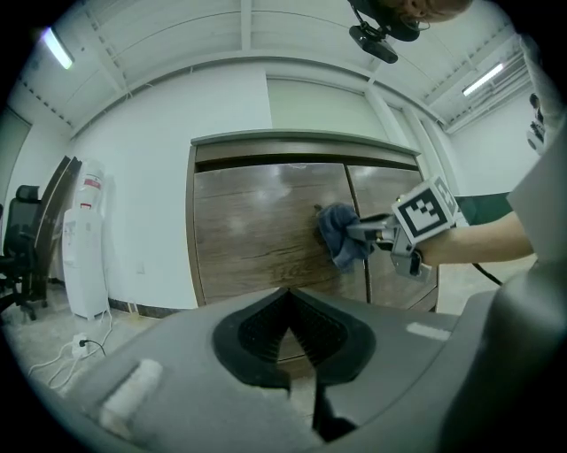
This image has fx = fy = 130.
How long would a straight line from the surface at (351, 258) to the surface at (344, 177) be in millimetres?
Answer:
198 millimetres.
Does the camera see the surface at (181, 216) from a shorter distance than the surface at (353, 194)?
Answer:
Nope.
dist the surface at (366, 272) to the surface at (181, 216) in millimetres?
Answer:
966 millimetres.
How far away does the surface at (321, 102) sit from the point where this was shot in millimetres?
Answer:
1199 millimetres.
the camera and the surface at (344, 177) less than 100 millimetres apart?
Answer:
Nope.
